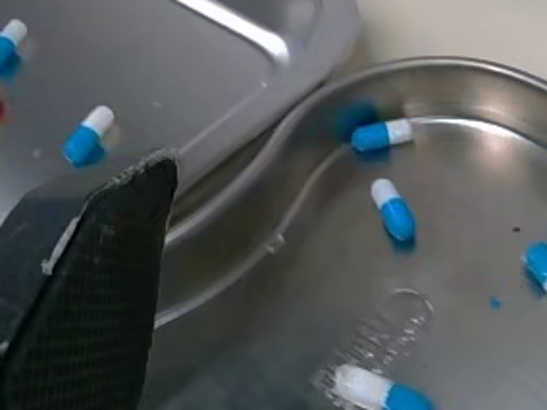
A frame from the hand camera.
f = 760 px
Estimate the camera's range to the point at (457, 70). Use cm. 22.3 centimetres from the camera.
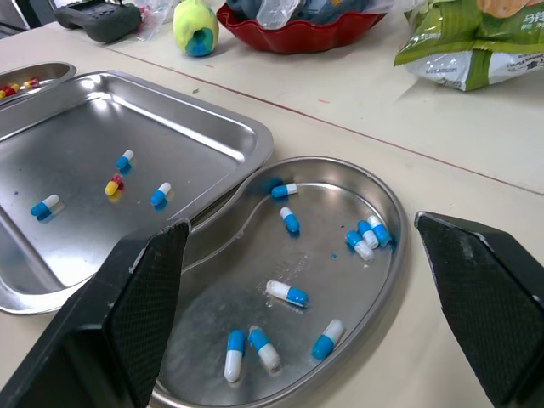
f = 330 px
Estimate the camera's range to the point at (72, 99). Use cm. 39.1 centimetres from the camera.
